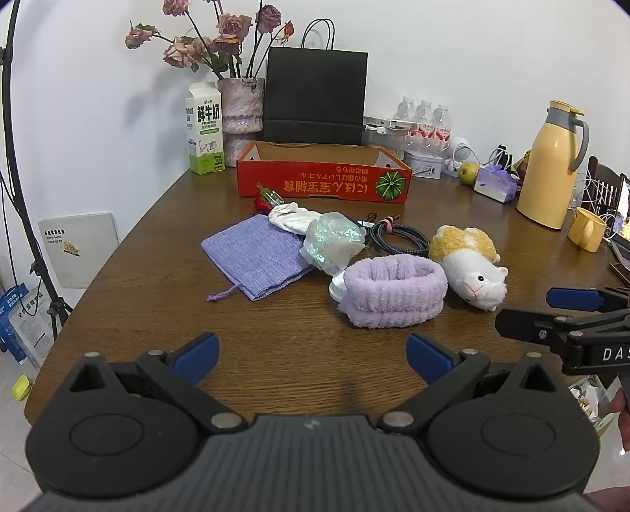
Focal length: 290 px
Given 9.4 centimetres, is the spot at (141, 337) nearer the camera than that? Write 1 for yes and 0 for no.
0

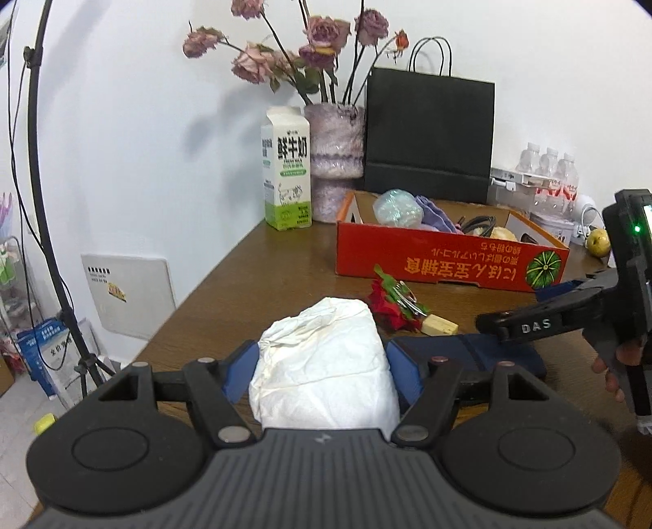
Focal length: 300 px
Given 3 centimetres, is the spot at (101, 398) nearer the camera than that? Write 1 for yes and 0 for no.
0

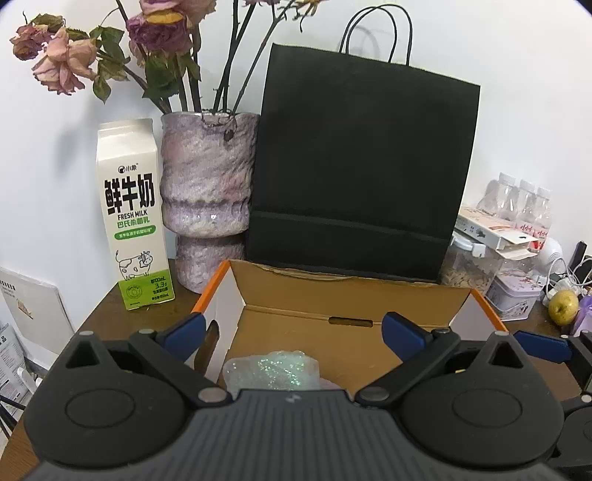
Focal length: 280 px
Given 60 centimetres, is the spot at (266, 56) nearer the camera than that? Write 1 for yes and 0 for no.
1

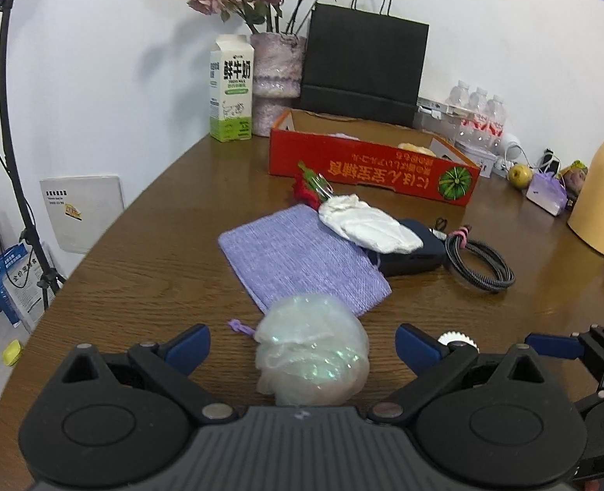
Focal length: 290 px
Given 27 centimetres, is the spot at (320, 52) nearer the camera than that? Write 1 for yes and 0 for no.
0

